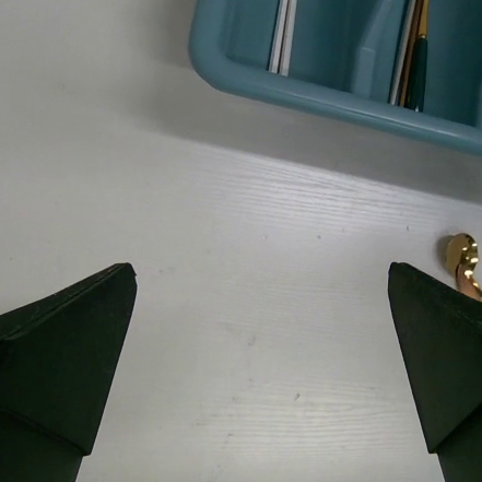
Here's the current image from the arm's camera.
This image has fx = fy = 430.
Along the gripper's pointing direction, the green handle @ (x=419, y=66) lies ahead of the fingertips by 282 millimeters.
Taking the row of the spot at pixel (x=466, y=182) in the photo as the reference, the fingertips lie below it.
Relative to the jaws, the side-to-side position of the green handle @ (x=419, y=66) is 141 millimeters right.
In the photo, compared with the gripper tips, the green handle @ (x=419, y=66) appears higher.
